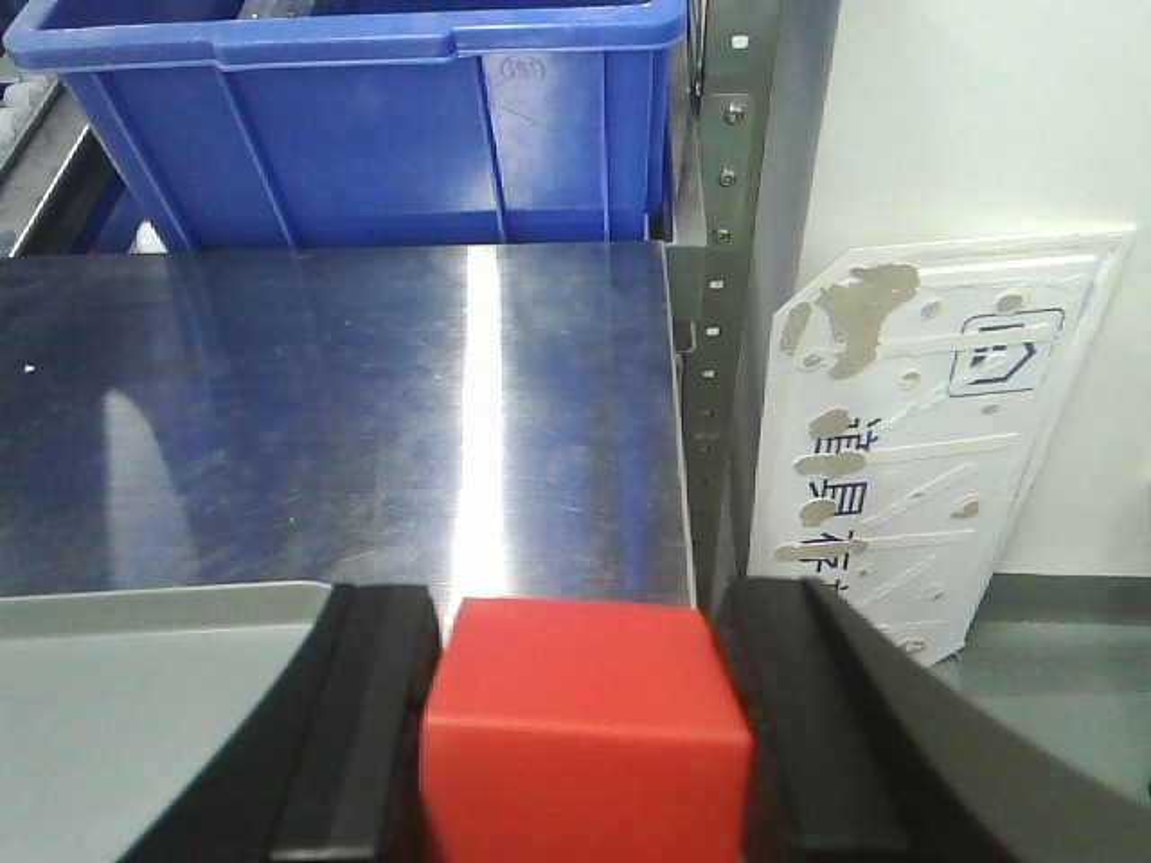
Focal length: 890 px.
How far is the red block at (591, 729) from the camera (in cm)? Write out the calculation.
True size ≈ 3.2 cm
Edges: (421, 729), (749, 729)
Apparent size = 749 − 421 = 328 px
Distance from the camera = focal length × true size ÷ apparent size = 890 × 3.2 ÷ 328 = 8.7 cm
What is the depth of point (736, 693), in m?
0.09
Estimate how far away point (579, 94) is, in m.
0.49
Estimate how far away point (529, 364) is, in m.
0.48
